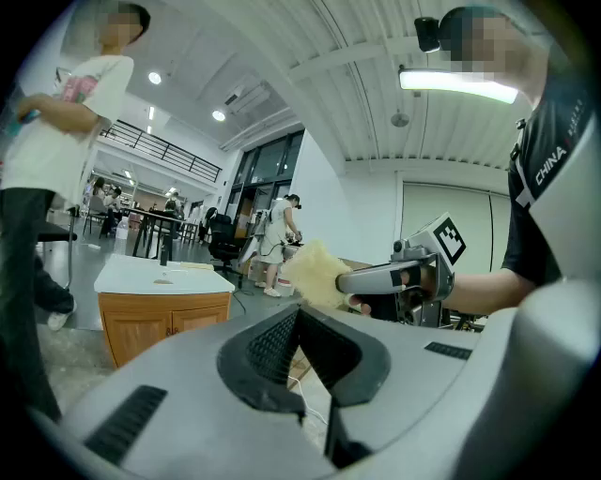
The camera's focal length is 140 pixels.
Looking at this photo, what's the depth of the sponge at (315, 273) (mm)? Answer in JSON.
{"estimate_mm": 178}
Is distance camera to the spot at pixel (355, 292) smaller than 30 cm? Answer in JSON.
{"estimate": true}
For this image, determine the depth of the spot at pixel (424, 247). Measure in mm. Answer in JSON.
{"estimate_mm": 153}
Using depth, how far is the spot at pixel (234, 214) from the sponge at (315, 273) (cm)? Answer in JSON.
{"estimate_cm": 542.2}
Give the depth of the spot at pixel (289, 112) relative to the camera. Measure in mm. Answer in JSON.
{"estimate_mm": 3474}
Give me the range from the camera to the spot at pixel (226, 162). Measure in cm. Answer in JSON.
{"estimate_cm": 561.0}
